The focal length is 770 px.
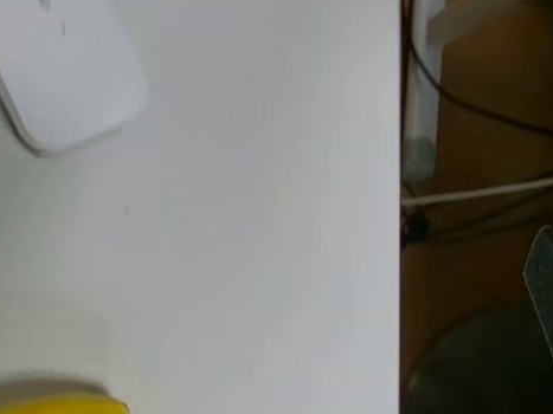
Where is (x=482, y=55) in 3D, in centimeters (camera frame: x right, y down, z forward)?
(36.9, -27.4, 151.5)

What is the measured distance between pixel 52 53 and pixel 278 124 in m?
0.128

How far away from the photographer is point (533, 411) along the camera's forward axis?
4.303ft

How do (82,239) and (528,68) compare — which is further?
(528,68)

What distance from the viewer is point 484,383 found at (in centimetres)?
128.2

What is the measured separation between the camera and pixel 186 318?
1.176 ft

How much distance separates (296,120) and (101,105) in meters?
0.117

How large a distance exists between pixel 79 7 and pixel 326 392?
21.8 cm

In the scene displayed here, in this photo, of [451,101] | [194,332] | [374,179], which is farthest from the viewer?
[451,101]

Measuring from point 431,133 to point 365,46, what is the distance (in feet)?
3.255

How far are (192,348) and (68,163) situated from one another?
104mm

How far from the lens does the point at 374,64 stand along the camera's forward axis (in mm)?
442

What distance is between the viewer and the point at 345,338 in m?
0.400

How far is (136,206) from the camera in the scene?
1.172ft

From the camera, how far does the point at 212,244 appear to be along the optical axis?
0.373 metres

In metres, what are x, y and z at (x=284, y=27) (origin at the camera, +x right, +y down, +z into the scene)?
(0.002, -0.093, 0.419)

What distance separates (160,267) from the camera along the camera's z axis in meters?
0.356

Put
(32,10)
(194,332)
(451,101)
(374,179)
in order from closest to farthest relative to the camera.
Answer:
(32,10) → (194,332) → (374,179) → (451,101)

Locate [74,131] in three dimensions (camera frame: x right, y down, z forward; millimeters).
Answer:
(-87, -32, 323)

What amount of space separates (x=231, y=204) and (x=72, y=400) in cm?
13.0

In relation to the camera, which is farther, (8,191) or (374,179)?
(374,179)

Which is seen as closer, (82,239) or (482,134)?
(82,239)

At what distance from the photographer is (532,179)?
5.006 feet
